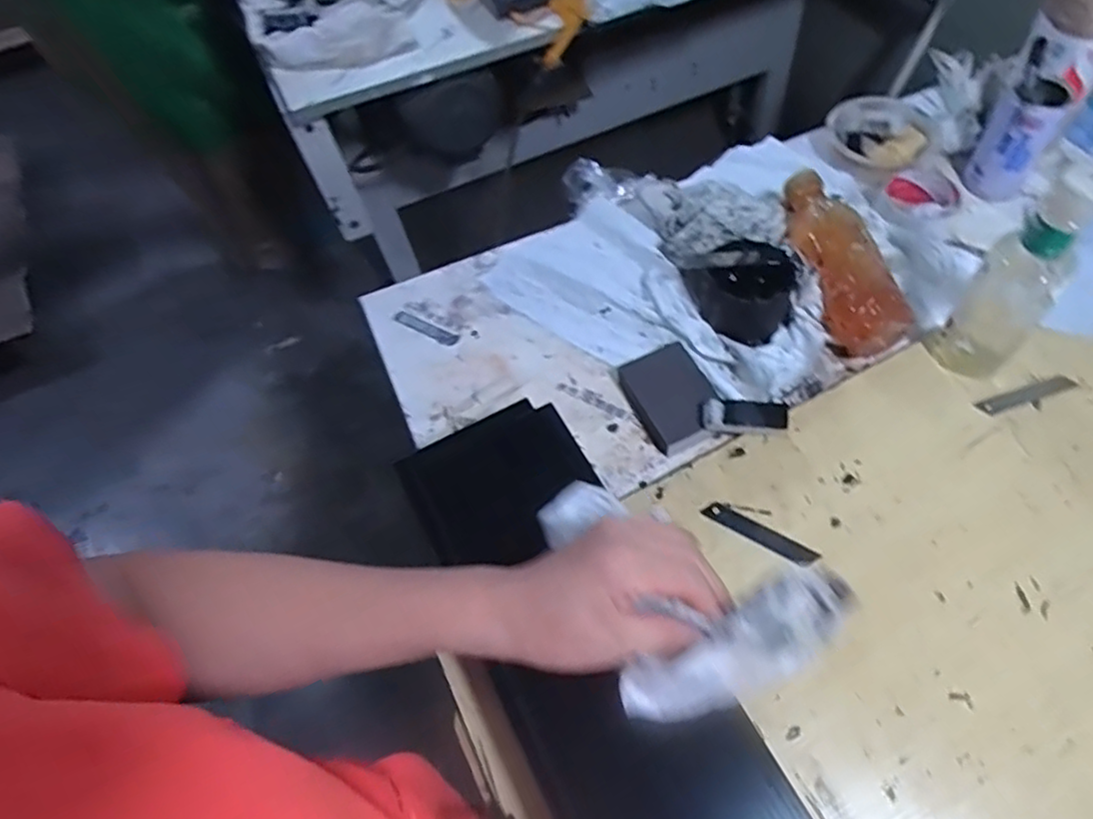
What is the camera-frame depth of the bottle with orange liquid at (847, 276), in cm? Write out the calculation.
Opposite edges: (804, 169), (882, 352)
Actual size across the view ≈ 20.2 cm
Size in the image = √((882 - 804)² + (352 - 169)²) = 199 px
Focal length ≈ 650 px
Depth = focal length · actual size / size in the image = 650 · 20.2 / 199 = 66.0 cm
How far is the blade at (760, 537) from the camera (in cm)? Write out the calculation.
Opposite edges: (708, 506), (813, 562)
Actual size across the view ≈ 10.1 cm
Size in the image = √((813 - 708)² + (562 - 506)²) = 119 px
Depth = focal length · actual size / size in the image = 650 · 10.1 / 119 = 55.2 cm
